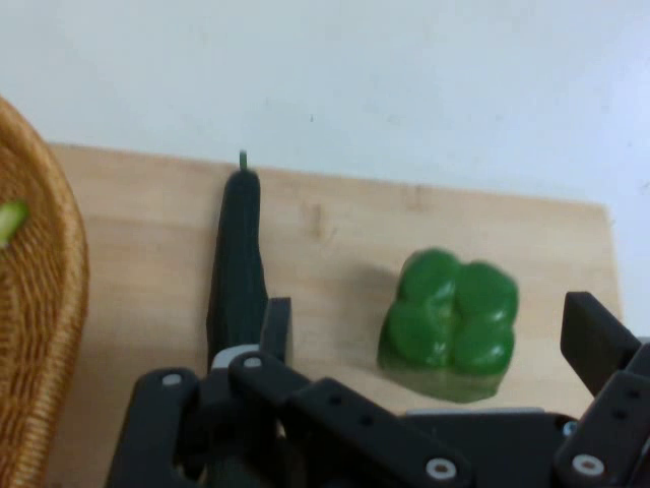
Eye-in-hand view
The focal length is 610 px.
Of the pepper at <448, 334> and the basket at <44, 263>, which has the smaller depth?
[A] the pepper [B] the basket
A
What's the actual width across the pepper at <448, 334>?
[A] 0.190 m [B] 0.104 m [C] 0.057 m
C
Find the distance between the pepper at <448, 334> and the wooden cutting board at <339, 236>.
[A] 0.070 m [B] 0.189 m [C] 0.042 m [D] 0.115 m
D
